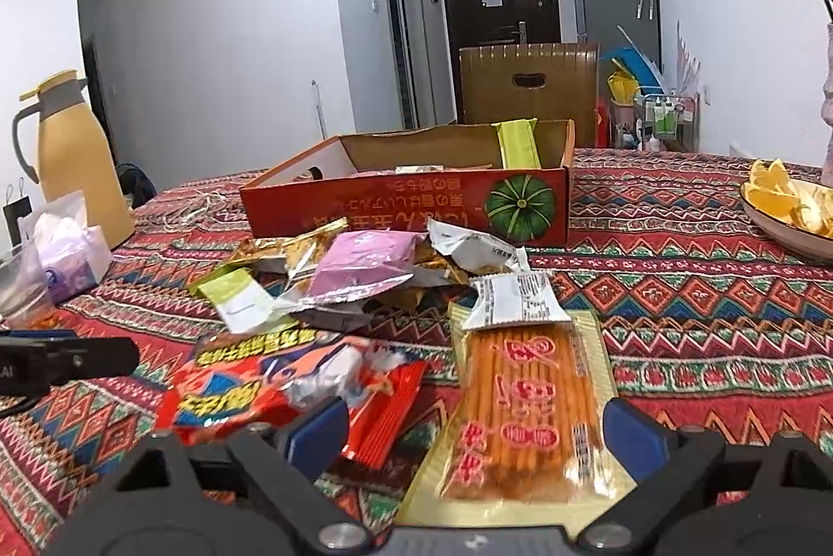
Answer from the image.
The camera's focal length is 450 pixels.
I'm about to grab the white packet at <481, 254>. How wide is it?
3.2 centimetres
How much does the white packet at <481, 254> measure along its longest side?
7.9 centimetres
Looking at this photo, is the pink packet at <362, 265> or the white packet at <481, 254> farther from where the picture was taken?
the white packet
